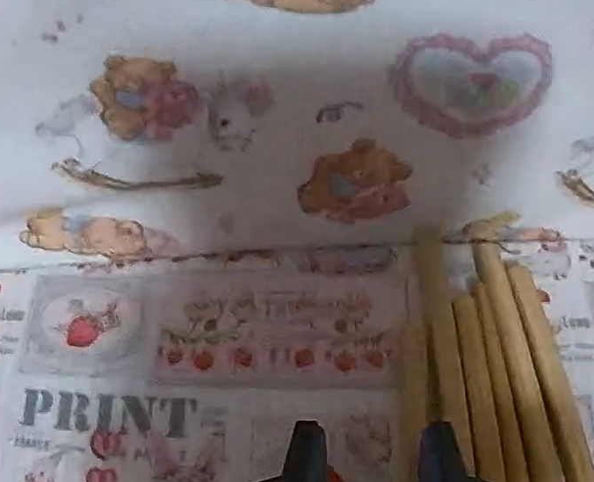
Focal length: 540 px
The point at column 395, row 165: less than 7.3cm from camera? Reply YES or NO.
NO.
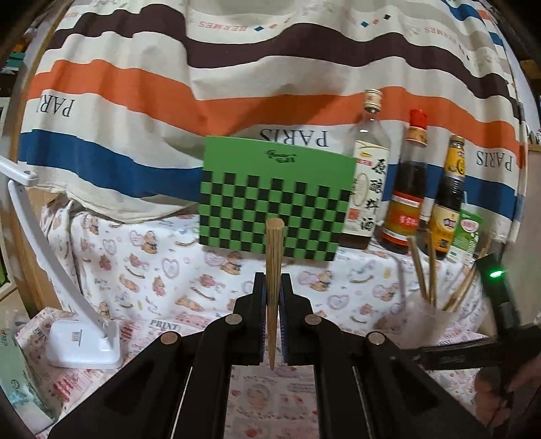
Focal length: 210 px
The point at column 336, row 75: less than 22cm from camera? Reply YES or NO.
NO.
